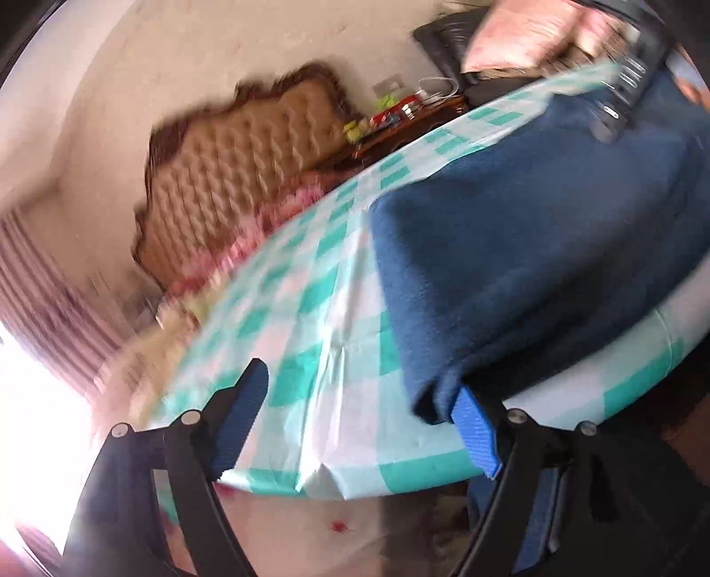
Let me know the depth of the point at x=150, y=287. Measure in cm. Answer: 196.4
Let me know the depth of the point at x=382, y=456. Measure in cm. Answer: 11.5
Let me know the depth of the point at x=301, y=483. Measure in cm. Answer: 12.6
Let me know the depth of the point at x=447, y=90. Measure in cm. Answer: 99.8
Let me know the depth of the point at x=181, y=312. Measure in cm. Answer: 78.9
Let me know the depth of the point at x=453, y=420. Measure in cm. Answer: 9.8
